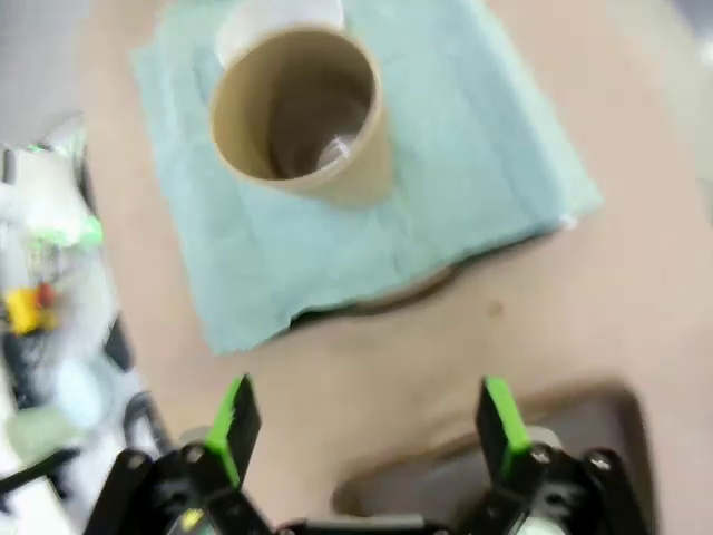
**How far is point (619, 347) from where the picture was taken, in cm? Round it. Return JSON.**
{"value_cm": 29}

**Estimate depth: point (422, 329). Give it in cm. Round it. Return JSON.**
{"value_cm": 32}

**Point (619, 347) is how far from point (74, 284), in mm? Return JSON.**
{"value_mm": 769}

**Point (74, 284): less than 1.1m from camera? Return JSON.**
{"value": true}

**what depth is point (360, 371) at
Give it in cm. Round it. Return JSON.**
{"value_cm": 33}

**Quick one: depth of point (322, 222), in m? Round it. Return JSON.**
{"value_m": 0.33}

